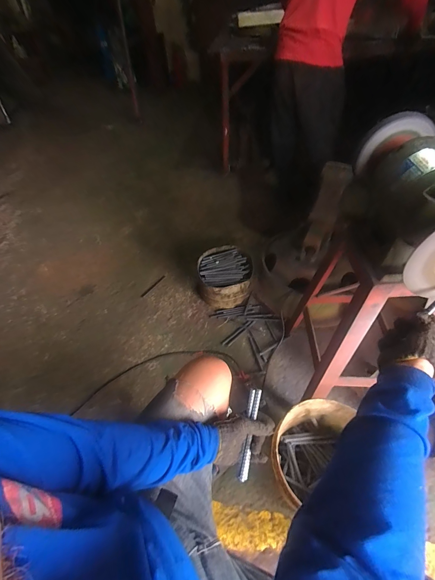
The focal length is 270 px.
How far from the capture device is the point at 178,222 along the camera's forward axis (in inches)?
79.62

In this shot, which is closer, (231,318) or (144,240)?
(231,318)

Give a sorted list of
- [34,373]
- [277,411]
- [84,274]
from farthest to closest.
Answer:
1. [84,274]
2. [34,373]
3. [277,411]

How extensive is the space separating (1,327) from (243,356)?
1294mm

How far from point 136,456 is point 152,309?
1029 millimetres

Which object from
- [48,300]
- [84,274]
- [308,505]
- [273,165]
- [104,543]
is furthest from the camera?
[273,165]

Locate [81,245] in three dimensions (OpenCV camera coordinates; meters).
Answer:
(-0.983, -0.326, 1.981)

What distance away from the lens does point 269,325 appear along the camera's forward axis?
131.1 cm

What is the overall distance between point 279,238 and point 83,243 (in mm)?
1425

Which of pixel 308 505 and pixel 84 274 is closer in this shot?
pixel 308 505

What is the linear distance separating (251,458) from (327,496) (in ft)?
1.07

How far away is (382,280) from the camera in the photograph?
1.981 feet

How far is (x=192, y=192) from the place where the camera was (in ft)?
7.54

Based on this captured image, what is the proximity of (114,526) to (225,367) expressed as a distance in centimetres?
39.0

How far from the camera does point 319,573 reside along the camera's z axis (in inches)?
8.90

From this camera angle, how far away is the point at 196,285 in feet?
4.98

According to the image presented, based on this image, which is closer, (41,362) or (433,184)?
(433,184)

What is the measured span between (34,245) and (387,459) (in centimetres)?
230.4

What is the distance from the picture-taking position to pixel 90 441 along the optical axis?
411 mm

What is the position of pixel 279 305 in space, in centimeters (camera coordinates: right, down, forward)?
(29.4, 7.4, 130.0)

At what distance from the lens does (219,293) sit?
1317 mm

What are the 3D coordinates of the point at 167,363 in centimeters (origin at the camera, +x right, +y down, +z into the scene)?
(-22.6, 33.4, 123.8)

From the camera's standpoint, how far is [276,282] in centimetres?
132.0
